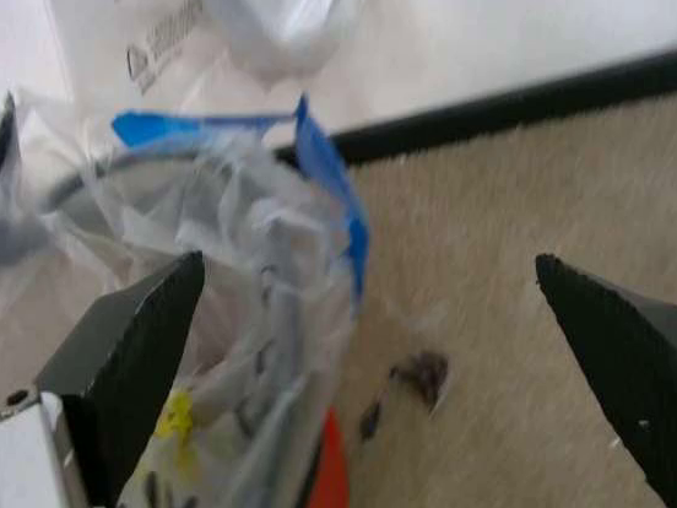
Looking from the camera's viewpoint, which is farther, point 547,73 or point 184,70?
point 547,73

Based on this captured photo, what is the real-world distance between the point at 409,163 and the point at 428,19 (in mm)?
150

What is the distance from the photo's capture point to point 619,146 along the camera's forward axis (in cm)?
48.2

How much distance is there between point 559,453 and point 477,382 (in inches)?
3.33

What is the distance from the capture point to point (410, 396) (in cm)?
42.1

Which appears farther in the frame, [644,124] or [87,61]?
[644,124]

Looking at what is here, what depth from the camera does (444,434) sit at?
40.0 cm

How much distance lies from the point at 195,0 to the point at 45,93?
0.848 feet

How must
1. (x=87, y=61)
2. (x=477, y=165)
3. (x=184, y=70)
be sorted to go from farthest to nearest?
(x=477, y=165) → (x=184, y=70) → (x=87, y=61)

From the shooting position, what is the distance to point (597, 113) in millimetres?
503

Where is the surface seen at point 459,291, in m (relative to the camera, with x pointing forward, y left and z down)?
(0.457, -0.136, 0.031)

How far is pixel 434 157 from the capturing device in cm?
53.0

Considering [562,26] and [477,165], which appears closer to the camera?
[562,26]

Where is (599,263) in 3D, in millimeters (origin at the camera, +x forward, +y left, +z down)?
(436, -281, 7)

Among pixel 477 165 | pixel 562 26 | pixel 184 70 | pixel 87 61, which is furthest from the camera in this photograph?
pixel 477 165

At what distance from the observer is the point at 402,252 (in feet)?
1.607

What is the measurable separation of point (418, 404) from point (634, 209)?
0.292 meters

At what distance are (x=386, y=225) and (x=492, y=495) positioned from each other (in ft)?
0.829

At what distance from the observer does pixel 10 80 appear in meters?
0.435

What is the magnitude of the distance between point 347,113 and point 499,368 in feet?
0.919

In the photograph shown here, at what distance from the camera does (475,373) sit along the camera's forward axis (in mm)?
418

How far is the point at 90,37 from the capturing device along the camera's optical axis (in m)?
0.278

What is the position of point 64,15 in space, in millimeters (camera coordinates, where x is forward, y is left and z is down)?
(263, 187, -122)
